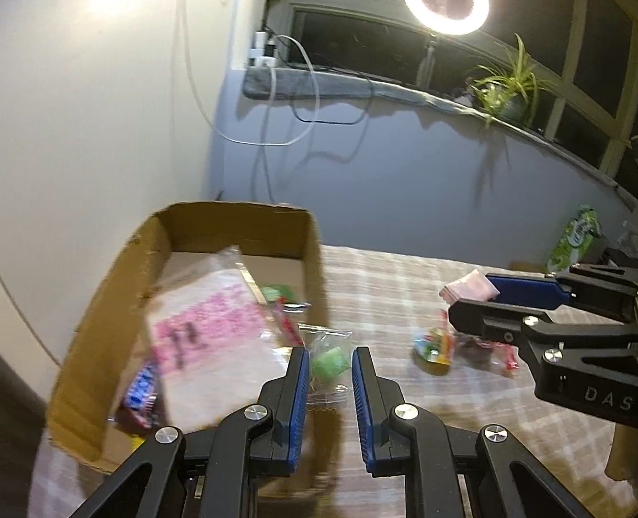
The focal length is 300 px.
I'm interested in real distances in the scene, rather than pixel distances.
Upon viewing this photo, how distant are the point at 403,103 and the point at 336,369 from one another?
0.676 meters

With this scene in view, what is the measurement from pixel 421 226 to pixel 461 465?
812mm

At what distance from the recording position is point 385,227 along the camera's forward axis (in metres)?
0.816

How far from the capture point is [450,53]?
0.687 meters

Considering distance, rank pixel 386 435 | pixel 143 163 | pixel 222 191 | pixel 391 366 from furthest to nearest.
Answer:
pixel 222 191 → pixel 143 163 → pixel 391 366 → pixel 386 435

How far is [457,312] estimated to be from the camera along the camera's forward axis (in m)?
0.139

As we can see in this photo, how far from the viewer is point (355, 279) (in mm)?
320

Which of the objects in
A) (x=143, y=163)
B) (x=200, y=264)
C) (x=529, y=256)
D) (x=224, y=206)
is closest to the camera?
(x=200, y=264)

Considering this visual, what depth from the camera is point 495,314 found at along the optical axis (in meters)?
0.121

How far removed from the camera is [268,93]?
587mm

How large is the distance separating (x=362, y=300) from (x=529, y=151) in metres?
0.754

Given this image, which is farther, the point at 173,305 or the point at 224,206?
the point at 224,206

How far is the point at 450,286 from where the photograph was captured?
0.512 ft

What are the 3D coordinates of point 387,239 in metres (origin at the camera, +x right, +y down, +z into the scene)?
(0.199, -0.058, 0.842)

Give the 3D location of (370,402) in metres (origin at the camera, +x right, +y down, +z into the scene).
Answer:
(0.016, 0.043, 0.081)

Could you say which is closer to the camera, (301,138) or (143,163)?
(143,163)

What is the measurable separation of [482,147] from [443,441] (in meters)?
0.803

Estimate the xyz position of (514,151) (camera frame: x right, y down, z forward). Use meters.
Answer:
(0.541, -0.316, 0.656)

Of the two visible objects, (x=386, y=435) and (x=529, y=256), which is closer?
(x=386, y=435)

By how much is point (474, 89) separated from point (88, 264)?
0.827m

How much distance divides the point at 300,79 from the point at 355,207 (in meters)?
0.366

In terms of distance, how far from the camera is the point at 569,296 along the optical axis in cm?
12.0

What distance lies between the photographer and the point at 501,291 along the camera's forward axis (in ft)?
0.508
